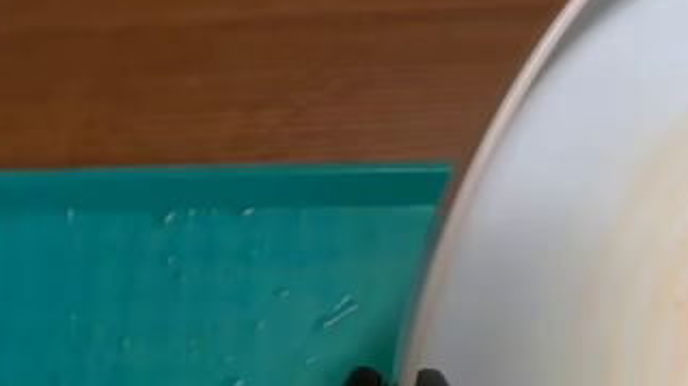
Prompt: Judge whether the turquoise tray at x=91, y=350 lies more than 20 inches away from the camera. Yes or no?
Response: No.

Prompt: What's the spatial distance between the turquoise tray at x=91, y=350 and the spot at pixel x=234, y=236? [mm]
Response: Around 76 millimetres, point to point.

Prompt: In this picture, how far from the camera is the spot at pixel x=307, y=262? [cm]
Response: It's about 32.1 centimetres away.

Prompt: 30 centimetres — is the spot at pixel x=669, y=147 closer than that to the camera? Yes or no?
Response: Yes.

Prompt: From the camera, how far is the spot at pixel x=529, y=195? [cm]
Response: Around 10.7 centimetres.

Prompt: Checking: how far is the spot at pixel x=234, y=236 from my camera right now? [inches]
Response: It's roughly 12.9 inches from the lens.

